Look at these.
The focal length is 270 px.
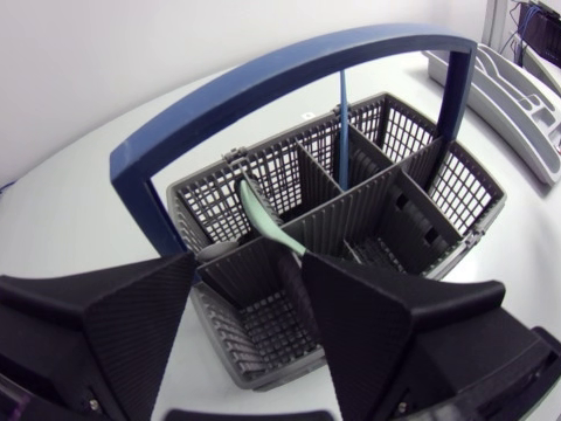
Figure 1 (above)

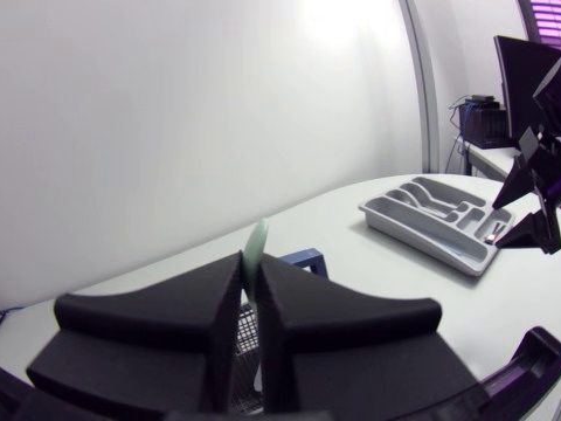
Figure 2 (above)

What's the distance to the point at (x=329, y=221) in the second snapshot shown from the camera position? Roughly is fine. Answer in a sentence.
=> The depth at the point at (x=329, y=221) in the second snapshot shown is 725 mm.
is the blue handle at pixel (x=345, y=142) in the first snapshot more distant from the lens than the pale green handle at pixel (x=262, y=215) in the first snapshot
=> yes
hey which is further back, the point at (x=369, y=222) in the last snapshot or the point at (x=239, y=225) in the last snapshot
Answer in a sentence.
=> Looking at the point at (x=369, y=222) in the last snapshot and the point at (x=239, y=225) in the last snapshot, the one further back is the point at (x=239, y=225) in the last snapshot.
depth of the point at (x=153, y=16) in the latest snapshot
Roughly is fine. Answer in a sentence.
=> From where the picture was taken, the point at (x=153, y=16) in the latest snapshot is about 486 mm away.
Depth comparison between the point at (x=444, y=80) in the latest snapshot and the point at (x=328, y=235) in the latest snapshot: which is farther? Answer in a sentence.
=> Between the point at (x=444, y=80) in the latest snapshot and the point at (x=328, y=235) in the latest snapshot, the object deeper in the scene is the point at (x=444, y=80) in the latest snapshot.
